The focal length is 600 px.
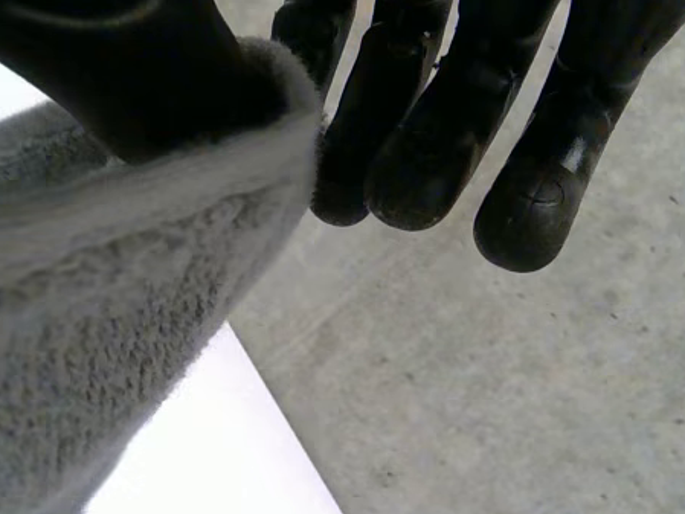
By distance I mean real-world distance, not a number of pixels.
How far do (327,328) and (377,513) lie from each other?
0.23m

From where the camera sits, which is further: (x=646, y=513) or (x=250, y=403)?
(x=250, y=403)

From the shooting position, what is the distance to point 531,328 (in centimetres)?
67.3

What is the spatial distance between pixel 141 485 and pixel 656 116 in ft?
2.12

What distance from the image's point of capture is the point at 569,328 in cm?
65.6

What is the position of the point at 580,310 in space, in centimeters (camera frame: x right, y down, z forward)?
(25.9, 5.8, 65.5)

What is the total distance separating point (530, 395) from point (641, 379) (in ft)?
0.37

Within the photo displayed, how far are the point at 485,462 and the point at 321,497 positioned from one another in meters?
0.20

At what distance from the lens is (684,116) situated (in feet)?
2.12

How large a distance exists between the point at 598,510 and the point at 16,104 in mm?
855

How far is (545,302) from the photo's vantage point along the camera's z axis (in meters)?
0.67

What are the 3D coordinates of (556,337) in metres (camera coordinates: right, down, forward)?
(0.234, 0.089, 0.660)

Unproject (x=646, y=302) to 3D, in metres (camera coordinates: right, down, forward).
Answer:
(0.317, 0.048, 0.629)

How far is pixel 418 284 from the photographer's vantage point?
29.07 inches

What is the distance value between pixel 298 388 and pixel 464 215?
0.30 m

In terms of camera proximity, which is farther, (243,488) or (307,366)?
(307,366)

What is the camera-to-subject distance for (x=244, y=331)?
82.8 cm

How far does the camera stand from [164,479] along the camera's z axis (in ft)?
1.83

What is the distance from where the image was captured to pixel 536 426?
65.1cm

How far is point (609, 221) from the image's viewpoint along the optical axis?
2.162 feet
